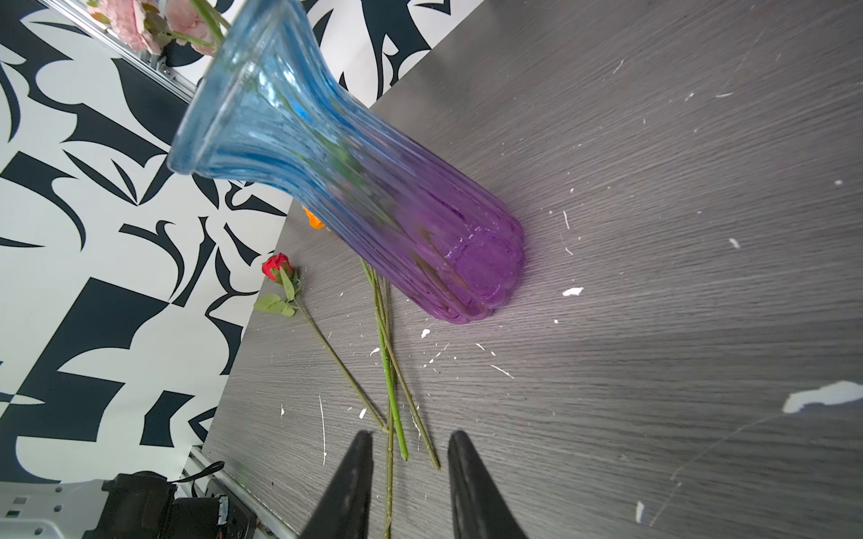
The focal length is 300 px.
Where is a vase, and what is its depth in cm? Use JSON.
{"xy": [274, 126], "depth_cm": 13.4}
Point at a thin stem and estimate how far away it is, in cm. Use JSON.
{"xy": [301, 306], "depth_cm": 53.5}
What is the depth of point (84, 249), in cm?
59.7
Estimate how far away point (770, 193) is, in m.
0.157
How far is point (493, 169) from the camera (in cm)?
31.6
